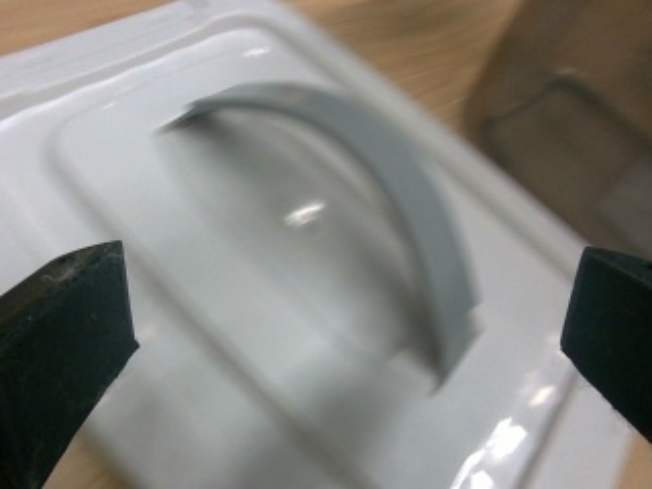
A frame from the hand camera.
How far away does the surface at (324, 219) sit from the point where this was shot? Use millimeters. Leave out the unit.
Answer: 167
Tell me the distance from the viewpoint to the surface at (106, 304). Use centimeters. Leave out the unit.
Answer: 7.4
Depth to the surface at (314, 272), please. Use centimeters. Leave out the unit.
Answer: 15.4
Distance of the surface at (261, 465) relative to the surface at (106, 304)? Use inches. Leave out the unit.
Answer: 2.7
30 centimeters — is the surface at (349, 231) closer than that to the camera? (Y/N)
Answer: Y
